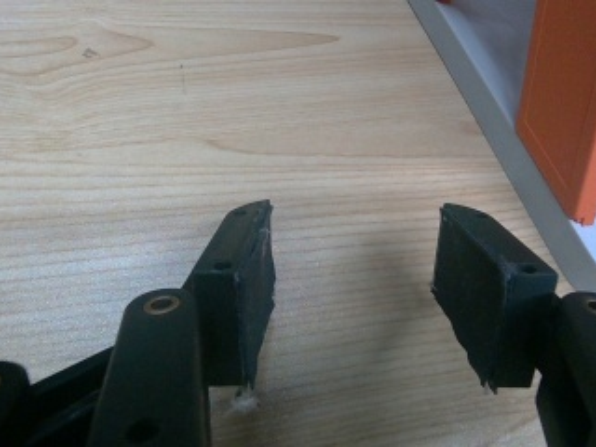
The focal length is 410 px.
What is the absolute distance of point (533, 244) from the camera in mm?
125

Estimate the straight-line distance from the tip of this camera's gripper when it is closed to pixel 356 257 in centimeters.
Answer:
0.4

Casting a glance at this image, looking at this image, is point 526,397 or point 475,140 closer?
point 526,397

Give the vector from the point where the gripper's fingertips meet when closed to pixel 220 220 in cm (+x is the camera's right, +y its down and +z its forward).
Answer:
(-3.8, -0.8, 0.5)

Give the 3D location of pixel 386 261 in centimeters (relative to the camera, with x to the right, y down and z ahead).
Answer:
(2.6, 1.1, 11.7)

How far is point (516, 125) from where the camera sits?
132 mm

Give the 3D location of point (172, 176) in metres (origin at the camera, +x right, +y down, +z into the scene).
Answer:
(-0.038, -0.014, 0.124)

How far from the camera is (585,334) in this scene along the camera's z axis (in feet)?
0.192

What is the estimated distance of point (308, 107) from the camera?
14.5 centimetres

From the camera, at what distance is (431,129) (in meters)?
0.145

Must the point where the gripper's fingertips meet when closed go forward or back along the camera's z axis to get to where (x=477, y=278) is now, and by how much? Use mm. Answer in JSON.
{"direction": "back", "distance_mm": 36}

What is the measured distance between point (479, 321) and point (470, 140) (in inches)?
3.48

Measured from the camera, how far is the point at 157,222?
11.6cm

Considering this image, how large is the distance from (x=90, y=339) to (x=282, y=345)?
4.6 cm

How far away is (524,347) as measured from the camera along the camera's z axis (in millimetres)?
70

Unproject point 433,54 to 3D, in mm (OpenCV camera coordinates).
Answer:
(57, -71, 168)

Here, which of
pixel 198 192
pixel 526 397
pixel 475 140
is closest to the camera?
pixel 526 397

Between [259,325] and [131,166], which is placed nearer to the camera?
[259,325]

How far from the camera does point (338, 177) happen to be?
5.12 inches

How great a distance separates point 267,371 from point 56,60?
128mm

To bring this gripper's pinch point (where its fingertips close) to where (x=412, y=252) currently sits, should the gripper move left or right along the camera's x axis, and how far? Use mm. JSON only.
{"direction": "right", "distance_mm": 19}

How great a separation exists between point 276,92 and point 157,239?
6.9 cm

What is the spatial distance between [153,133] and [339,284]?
76 mm

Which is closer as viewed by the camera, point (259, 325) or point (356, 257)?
point (259, 325)

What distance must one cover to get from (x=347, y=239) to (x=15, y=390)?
0.277ft

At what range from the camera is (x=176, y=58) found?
0.150 meters

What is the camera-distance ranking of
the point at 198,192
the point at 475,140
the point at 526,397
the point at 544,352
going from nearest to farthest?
the point at 544,352, the point at 526,397, the point at 198,192, the point at 475,140
